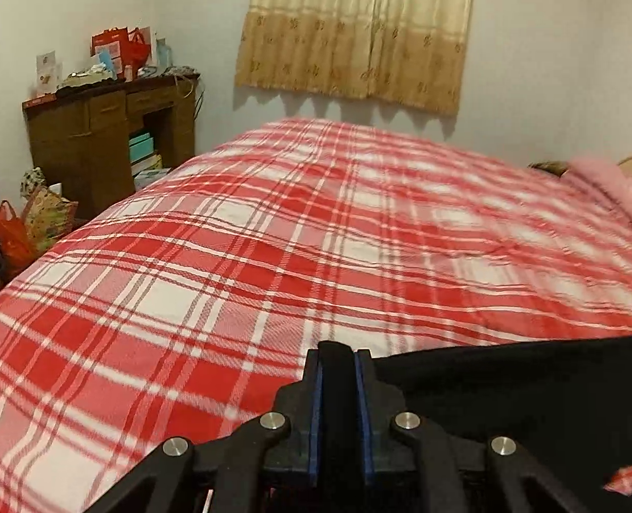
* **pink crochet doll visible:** no
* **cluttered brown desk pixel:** <110, 138>
